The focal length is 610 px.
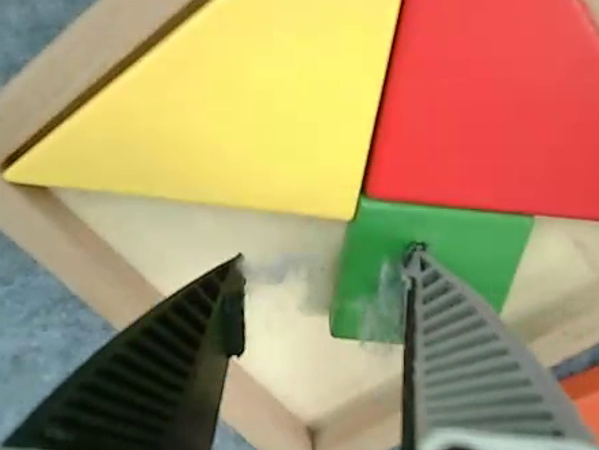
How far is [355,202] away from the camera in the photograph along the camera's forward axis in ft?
0.389

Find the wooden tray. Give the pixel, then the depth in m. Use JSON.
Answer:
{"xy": [46, 229], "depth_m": 0.121}

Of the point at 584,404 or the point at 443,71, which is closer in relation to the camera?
the point at 443,71

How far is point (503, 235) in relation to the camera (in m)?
0.123

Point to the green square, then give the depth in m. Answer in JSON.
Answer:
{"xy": [445, 260], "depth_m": 0.126}

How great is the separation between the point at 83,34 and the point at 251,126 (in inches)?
1.28

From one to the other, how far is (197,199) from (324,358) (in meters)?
0.054

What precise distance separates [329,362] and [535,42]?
0.084 m

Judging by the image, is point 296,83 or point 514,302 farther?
point 514,302

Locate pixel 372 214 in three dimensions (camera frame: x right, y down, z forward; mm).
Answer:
(14, -2, 120)

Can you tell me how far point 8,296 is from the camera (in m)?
0.140

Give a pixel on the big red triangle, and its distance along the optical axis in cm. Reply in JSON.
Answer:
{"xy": [506, 92], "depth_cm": 10.8}

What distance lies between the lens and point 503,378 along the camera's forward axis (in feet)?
0.298

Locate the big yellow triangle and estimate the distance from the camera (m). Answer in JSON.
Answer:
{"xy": [263, 92], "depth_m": 0.106}

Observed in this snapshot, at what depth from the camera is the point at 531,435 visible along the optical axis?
82mm

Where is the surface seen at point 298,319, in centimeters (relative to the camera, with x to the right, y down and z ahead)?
(0.0, 2.2, 14.2)

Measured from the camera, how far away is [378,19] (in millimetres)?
100

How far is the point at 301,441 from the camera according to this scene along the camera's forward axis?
15.5cm

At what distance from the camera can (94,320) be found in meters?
0.145

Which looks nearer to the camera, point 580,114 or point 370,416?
point 580,114

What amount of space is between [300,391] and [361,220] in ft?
0.176
